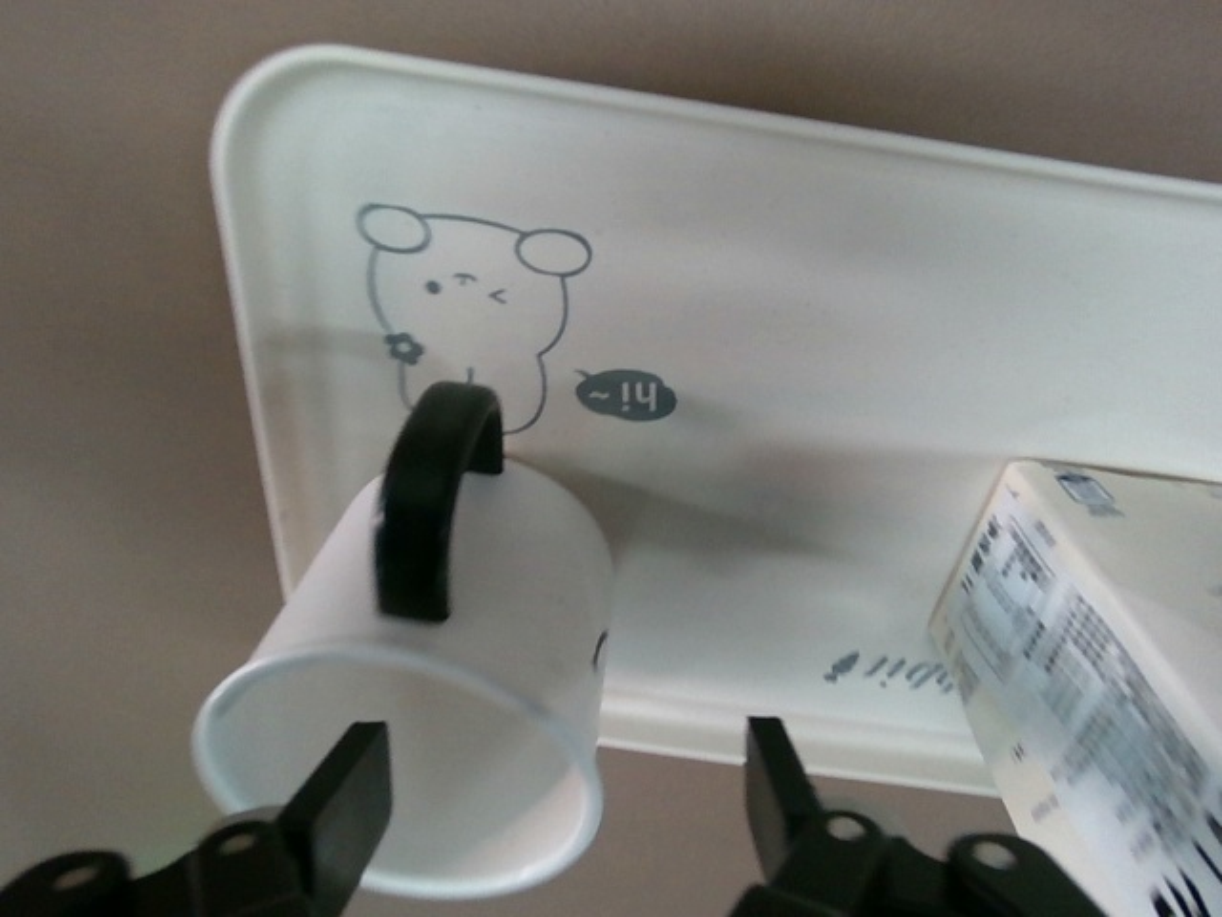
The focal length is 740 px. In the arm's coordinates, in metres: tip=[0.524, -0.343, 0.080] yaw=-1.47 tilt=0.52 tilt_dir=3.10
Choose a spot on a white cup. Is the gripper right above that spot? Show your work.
White cup: at (468, 612)
Spot straight below the gripper: (575, 711)
Error right in the image: about -0.023 m
Error up in the image: about 0.024 m
Image right, in the arm's axes = (cos(yaw), sin(yaw)) = (cos(-1.47), sin(-1.47)) = (0.101, -0.995)
Image up, in the arm's axes = (-sin(yaw), cos(yaw)) = (0.995, 0.101)
Move = error right * image right + error up * image up = -0.023 * (0.101, -0.995) + 0.024 * (0.995, 0.101) = (0.022, 0.025) m
Goal = tip + move = (0.524, -0.343) + (0.022, 0.025) = (0.546, -0.318) m
Distance to move = sqrt(0.022^2 + 0.025^2) = 0.033 m
Lined up (within 0.02 m)? 0.033 >= 0.02, so no
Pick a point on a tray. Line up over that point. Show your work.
Tray: at (802, 251)
Spot straight below the gripper: (575, 711)
Error right in the image: about 0.054 m
Error up in the image: about 0.083 m
Image right, in the arm's axes = (cos(yaw), sin(yaw)) = (cos(-1.47), sin(-1.47)) = (0.101, -0.995)
Image up, in the arm's axes = (-sin(yaw), cos(yaw)) = (0.995, 0.101)
Move = error right * image right + error up * image up = 0.054 * (0.101, -0.995) + 0.083 * (0.995, 0.101) = (0.088, -0.045) m
Goal = tip + move = (0.524, -0.343) + (0.088, -0.045) = (0.612, -0.388) m
Distance to move = sqrt(0.088^2 + (-0.045)^2) = 0.099 m
Already lined up (within 0.02 m)? 0.099 >= 0.02, so no
